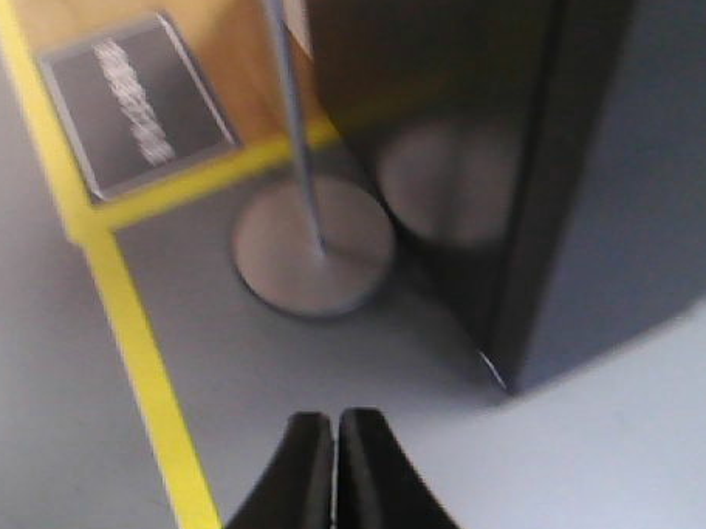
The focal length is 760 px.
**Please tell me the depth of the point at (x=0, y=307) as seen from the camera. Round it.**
1.31m

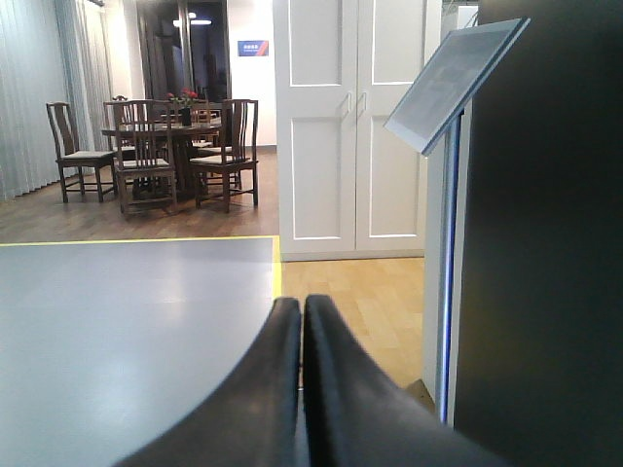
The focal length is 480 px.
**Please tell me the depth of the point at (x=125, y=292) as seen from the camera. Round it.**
2.71m

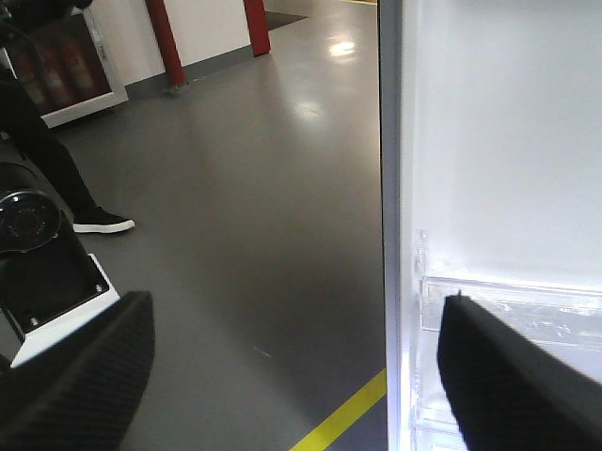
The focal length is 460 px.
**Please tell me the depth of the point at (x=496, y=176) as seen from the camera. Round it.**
0.48m

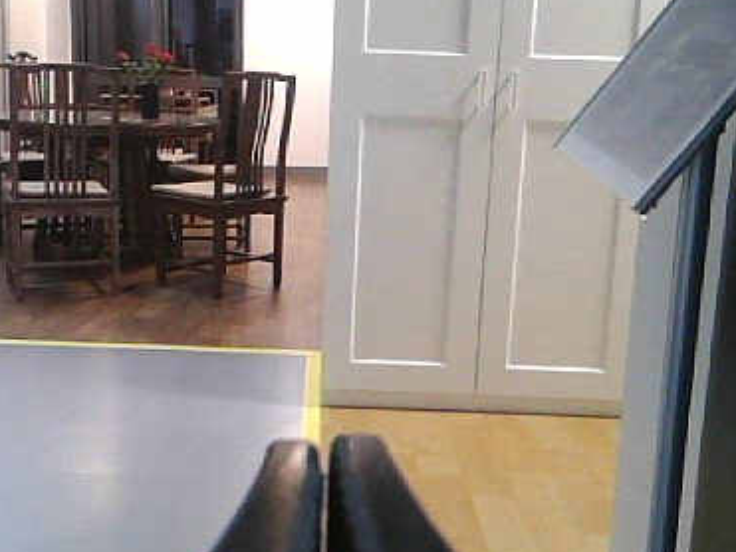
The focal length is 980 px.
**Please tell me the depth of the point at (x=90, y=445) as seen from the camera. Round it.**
2.66m

